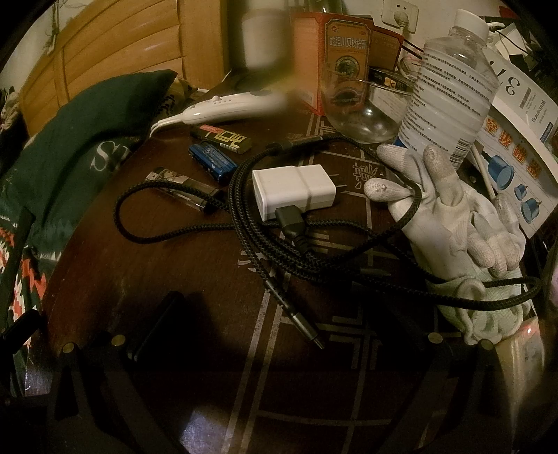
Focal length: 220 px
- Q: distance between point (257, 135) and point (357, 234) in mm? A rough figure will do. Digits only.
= 157
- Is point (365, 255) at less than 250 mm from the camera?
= yes
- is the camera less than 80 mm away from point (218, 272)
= no
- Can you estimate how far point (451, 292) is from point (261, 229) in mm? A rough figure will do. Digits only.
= 130
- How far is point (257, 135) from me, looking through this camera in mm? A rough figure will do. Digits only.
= 224
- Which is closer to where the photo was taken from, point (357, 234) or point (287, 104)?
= point (357, 234)
